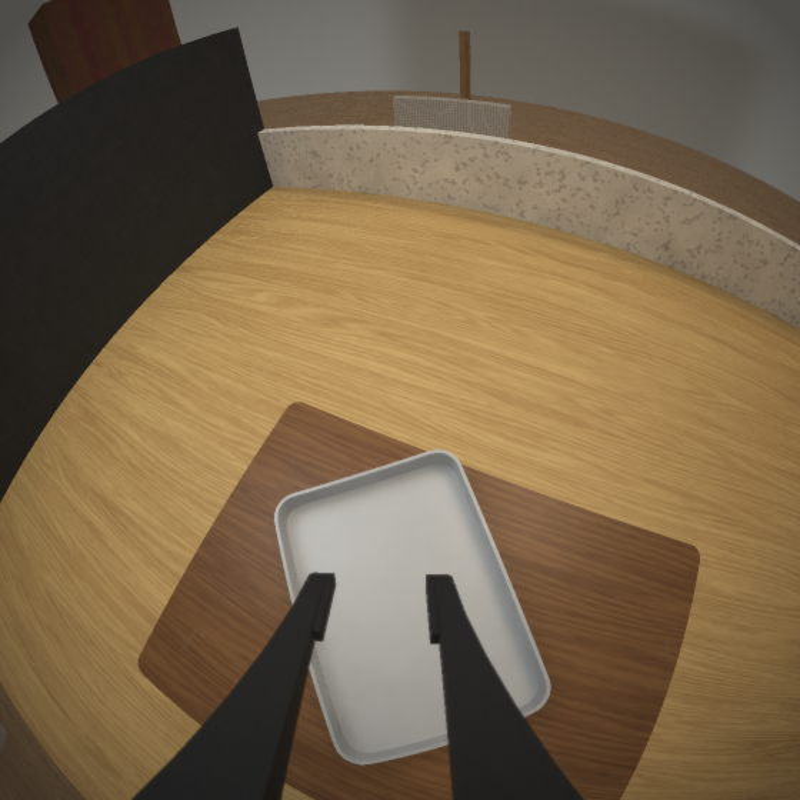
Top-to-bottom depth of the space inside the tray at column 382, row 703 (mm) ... 21
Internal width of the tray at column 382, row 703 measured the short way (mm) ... 149
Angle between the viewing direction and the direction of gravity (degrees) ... 33
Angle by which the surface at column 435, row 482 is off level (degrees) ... 0
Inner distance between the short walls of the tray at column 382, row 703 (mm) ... 212
